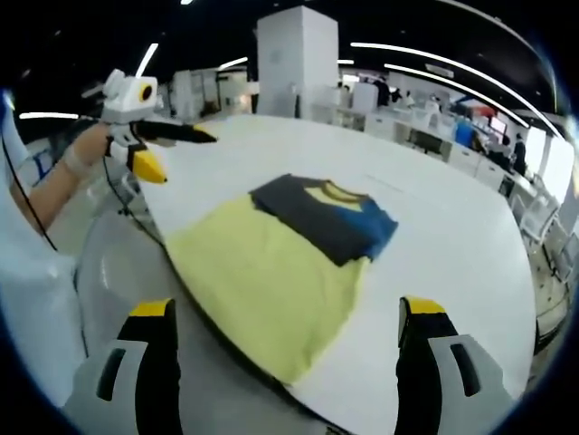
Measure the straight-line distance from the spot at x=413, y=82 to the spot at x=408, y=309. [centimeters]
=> Looks like 748.6 centimeters.
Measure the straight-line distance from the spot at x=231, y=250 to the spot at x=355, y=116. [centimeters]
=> Looks like 326.6 centimeters.
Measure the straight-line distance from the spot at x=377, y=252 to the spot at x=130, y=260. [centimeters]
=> Looks like 50.6 centimeters.
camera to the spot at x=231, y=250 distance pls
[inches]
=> Estimated at 13.5 inches.
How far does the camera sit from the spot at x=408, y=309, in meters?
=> I'd say 0.079 meters.
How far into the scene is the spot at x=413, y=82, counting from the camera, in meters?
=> It's roughly 4.207 meters from the lens.
